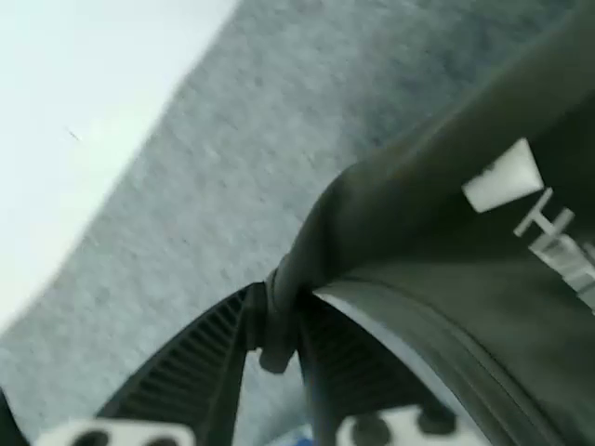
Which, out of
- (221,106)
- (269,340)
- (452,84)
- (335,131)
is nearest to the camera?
(269,340)

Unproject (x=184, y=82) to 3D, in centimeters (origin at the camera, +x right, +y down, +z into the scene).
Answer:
(-8.3, -10.6, 31.4)

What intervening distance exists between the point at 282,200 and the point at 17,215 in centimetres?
24.0

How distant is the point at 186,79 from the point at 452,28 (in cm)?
18.8

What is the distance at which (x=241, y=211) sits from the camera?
0.29 metres

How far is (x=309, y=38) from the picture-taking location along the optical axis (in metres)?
0.26

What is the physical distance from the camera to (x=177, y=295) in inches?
12.59

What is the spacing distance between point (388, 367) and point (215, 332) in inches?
1.72

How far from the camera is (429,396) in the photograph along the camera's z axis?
8.3 centimetres

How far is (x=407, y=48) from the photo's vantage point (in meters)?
0.23

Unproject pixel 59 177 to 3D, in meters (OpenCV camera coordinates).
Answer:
(-0.193, -0.039, 0.345)

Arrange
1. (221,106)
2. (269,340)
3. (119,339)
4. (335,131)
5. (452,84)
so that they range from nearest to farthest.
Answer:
(269,340), (452,84), (335,131), (221,106), (119,339)

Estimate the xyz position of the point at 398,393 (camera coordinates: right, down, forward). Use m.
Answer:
(0.021, 0.034, 0.085)

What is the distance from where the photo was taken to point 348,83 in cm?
24.9

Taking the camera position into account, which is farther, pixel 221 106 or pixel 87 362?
pixel 87 362

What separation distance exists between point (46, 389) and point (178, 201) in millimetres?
252

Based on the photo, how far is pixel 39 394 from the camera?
414 millimetres

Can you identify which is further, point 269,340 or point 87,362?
point 87,362

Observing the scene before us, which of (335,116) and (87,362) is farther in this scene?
(87,362)

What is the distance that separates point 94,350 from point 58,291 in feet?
0.24

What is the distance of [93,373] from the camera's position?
0.37m

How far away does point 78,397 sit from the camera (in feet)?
1.25

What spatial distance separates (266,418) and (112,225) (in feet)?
0.66
